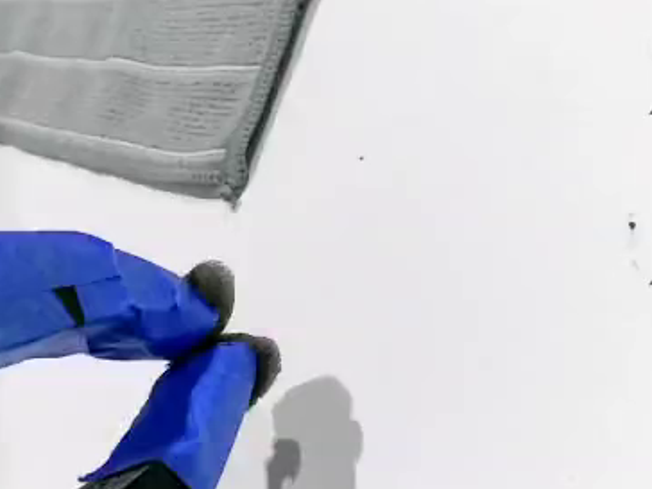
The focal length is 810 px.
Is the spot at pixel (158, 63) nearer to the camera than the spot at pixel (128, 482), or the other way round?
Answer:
spot at pixel (128, 482)
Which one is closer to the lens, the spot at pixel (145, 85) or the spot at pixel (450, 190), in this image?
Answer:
spot at pixel (450, 190)
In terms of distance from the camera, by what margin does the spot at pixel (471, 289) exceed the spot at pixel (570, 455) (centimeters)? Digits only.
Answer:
2.2
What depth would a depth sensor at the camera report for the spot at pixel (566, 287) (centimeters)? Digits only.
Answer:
13.3
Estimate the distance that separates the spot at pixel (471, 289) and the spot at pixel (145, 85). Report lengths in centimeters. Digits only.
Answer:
13.7
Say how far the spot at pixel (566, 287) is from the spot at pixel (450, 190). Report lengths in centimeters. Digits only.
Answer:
3.3
